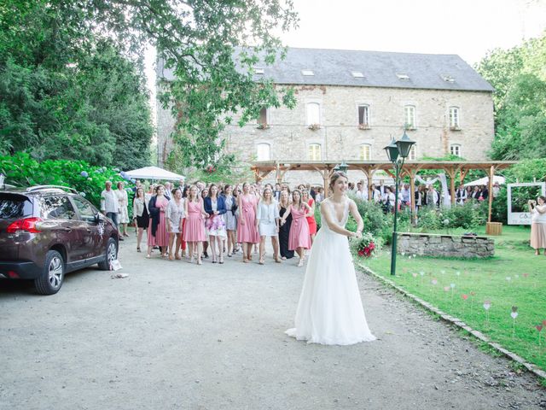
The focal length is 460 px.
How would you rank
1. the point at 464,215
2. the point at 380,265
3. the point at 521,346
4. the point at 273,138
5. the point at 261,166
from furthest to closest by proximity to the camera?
the point at 273,138
the point at 261,166
the point at 464,215
the point at 380,265
the point at 521,346

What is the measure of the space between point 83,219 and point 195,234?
10.0ft

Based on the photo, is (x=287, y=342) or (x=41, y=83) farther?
(x=41, y=83)

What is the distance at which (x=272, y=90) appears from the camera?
40.7ft

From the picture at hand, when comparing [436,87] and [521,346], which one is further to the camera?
[436,87]

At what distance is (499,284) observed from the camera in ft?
30.7

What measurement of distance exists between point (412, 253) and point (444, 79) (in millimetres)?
26391

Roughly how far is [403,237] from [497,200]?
12.6m

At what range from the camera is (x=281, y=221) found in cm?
1183

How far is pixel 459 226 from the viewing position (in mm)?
19438

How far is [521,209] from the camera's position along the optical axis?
2214cm

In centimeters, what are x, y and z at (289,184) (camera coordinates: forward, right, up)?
(3406, 123, 155)

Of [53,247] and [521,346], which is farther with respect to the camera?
[53,247]

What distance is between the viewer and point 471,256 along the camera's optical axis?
1371cm

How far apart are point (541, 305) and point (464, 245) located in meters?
6.55

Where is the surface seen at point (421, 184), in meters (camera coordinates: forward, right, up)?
(28.05, 9.08, 1.22)

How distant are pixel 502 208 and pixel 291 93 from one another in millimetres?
16643

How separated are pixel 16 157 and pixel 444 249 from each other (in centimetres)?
1231

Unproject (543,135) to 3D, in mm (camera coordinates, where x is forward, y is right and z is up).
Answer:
(28750, 16933, 4347)

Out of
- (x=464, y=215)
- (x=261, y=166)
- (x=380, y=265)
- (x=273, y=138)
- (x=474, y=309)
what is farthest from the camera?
(x=273, y=138)

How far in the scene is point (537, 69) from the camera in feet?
88.4

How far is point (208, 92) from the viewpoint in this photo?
12.5 meters

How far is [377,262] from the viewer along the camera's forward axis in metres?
11.8
